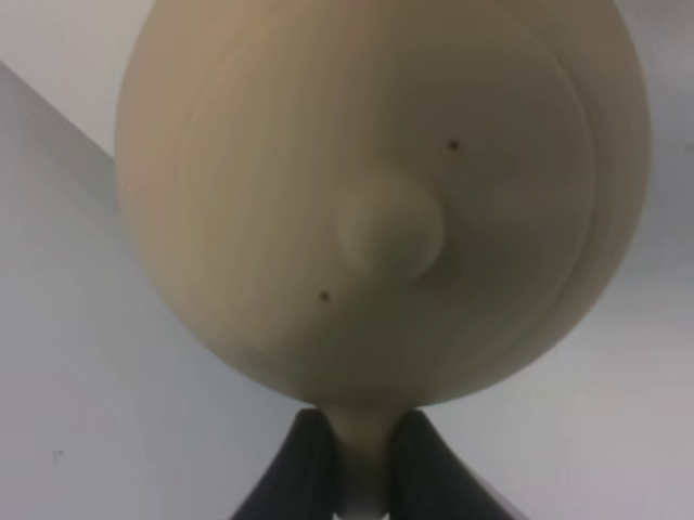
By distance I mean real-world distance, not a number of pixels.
Between point (562, 85) and point (501, 459), the distance is 24.9 cm.
From where the picture was taken, point (107, 488) is about 31.4 cm away.
Point (156, 311) has a depth from the camera of 32.3 cm.
Point (232, 40) is at a depth of 8.5 cm.
Of point (501, 459) and point (562, 85), the one sitting further away is point (501, 459).
